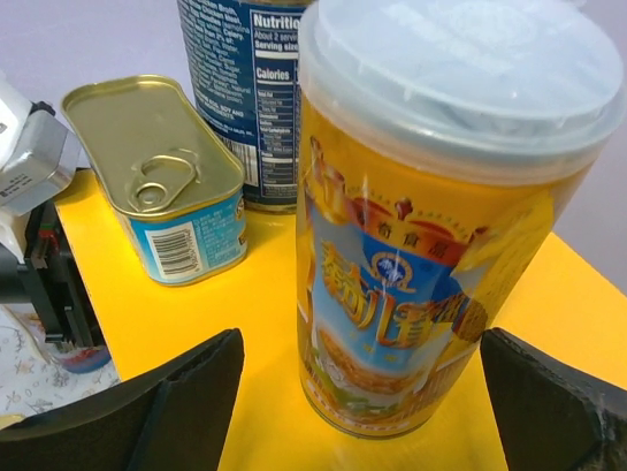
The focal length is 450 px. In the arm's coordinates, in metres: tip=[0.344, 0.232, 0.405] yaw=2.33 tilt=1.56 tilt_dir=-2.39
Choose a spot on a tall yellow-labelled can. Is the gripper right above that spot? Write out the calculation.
Tall yellow-labelled can: pixel (418, 301)
Where the gripper would land: (363, 337)
Error right in the image: about 0.008 m
Error up in the image: about -0.016 m (as if seen from straight overhead; perspective puts the point's pixel above the landing spot)
Image right, in the arm's axes = (cos(yaw), sin(yaw)) = (cos(2.33), sin(2.33)) = (-0.688, 0.725)
Image up, in the arm's axes = (-sin(yaw), cos(yaw)) = (-0.725, -0.688)
Move = error right * image right + error up * image up = 0.008 * (-0.688, 0.725) + (-0.016) * (-0.725, -0.688) = (0.006, 0.017) m
Target = tip + move = (0.344, 0.232) + (0.006, 0.017) = (0.350, 0.249) m
Length of the move = sqrt(0.006^2 + 0.017^2) = 0.018 m
Lined up (within 0.02 m)? 0.018 < 0.02, so yes
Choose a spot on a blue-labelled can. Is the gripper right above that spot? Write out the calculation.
Blue-labelled can: pixel (241, 81)
Where the gripper would land: (363, 337)
Error right in the image: about -0.053 m
Error up in the image: about 0.091 m
Image right, in the arm's axes = (cos(yaw), sin(yaw)) = (cos(2.33), sin(2.33)) = (-0.688, 0.725)
Image up, in the arm's axes = (-sin(yaw), cos(yaw)) = (-0.725, -0.688)
Move = error right * image right + error up * image up = -0.053 * (-0.688, 0.725) + 0.091 * (-0.725, -0.688) = (-0.030, -0.101) m
Target = tip + move = (0.344, 0.232) + (-0.030, -0.101) = (0.314, 0.131) m
Length of the move = sqrt((-0.030)^2 + (-0.101)^2) = 0.105 m
Lined up (within 0.02 m)? 0.105 >= 0.02, so no
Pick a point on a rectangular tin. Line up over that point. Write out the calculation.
Rectangular tin: pixel (160, 172)
Where the gripper would land: (363, 337)
Error right in the image: about -0.082 m
Error up in the image: about 0.067 m
Image right, in the arm's axes = (cos(yaw), sin(yaw)) = (cos(2.33), sin(2.33)) = (-0.688, 0.725)
Image up, in the arm's axes = (-sin(yaw), cos(yaw)) = (-0.725, -0.688)
Move = error right * image right + error up * image up = -0.082 * (-0.688, 0.725) + 0.067 * (-0.725, -0.688) = (0.008, -0.106) m
Target = tip + move = (0.344, 0.232) + (0.008, -0.106) = (0.352, 0.126) m
Length of the move = sqrt(0.008^2 + (-0.106)^2) = 0.106 m
Lined up to begin with (within 0.02 m)? 0.106 >= 0.02, so no
